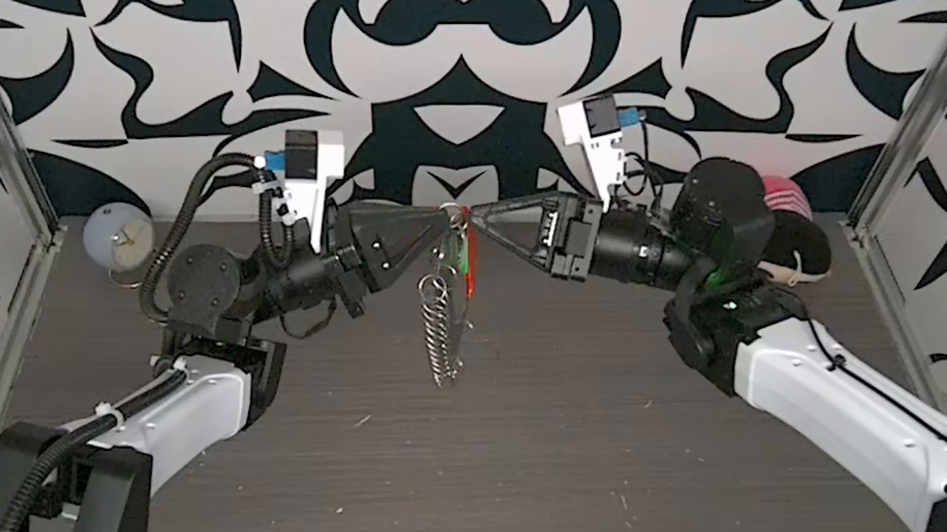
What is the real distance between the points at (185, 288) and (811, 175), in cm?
96.8
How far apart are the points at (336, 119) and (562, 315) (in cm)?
59.7
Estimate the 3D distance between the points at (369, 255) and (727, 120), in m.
0.68
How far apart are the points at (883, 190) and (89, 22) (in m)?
1.08
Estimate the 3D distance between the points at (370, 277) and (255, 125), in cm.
51.8
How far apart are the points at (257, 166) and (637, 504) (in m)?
0.57
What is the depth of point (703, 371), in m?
0.66
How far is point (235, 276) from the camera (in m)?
0.64
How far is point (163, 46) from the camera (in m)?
1.07
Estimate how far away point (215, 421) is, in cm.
66.0
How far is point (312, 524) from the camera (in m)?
0.95
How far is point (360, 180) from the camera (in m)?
1.25
